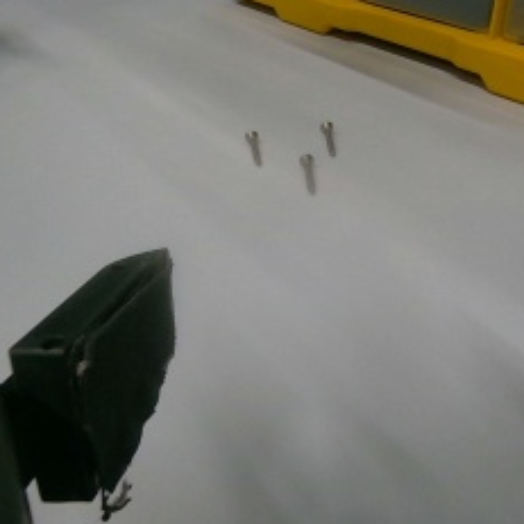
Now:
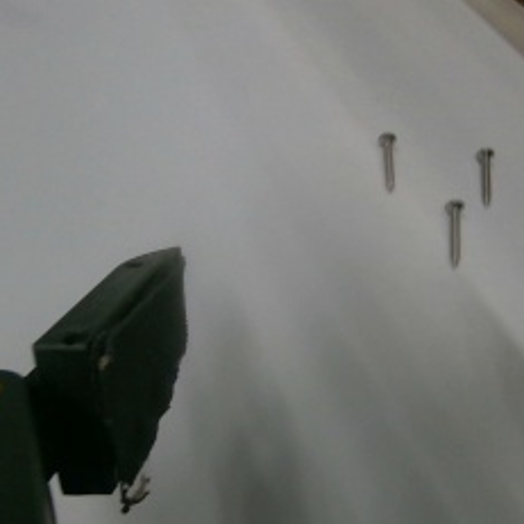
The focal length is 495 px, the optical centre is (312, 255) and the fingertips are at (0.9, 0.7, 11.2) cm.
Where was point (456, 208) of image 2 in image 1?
[308, 160]
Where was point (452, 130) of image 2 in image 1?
[300, 121]
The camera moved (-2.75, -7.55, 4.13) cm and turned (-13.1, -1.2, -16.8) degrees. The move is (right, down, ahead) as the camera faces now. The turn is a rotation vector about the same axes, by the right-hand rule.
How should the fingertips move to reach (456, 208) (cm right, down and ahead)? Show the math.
In image 1: (308, 160)
Lens distortion: small
Corrected for the turn = (308, 160) rotated by (13.1, 1.2, 16.8) degrees = (365, 41)
Disparity in y = 41 − 208 = -167 px
Pixels from centre = 41 − 255 = -214 px
Depth = (focal length × move down − pixels from centre × move ahead) ÷ disparity = (495 × (-7.55) − (-214) × 4.13) ÷ (-167) = (-3737.25 − (-883.82)) ÷ (-167) = -2853.43 ÷ (-167) = 17.1 cm
Right of the camera = (x − centre x) × depth ÷ focal length = (456 − 312) × 17.1 ÷ 495 = 5.0 cm
Down from the camera = (y − centre y) × depth ÷ focal length = (208 − 255) × 17.1 ÷ 495 = -1.6 cm
Offset = (right, down, depth) − fingertips = (5.0, -1.6, 17.1) − (0.9, 0.7, 11.2) = (4.1, -2.3, 5.9) cm
Between the fingers? no
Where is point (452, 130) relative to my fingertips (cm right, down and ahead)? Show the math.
In image 1: (300, 121)
Lens distortion: small
Corrected for the turn = (300, 121) rotated by (13.1, 1.2, 16.8) degrees = (370, -5)
Disparity in y = -5 − 130 = -135 px
Pixels from centre = -5 − 255 = -260 px
Depth = (focal length × move down − pixels from centre × move ahead) ÷ disparity = (495 × (-7.55) − (-260) × 4.13) ÷ (-135) = (-3737.25 − (-1073.8)) ÷ (-135) = -2663.45 ÷ (-135) = 19.7 cm
Right of the camera = (x − centre x) × depth ÷ focal length = (452 − 312) × 19.7 ÷ 495 = 5.6 cm
Down from the camera = (y − centre y) × depth ÷ focal length = (130 − 255) × 19.7 ÷ 495 = -5.0 cm
Offset = (right, down, depth) − fingertips = (5.6, -5.0, 19.7) − (0.9, 0.7, 11.2) = (4.7, -5.7, 8.5) cm
Between the fingers? no
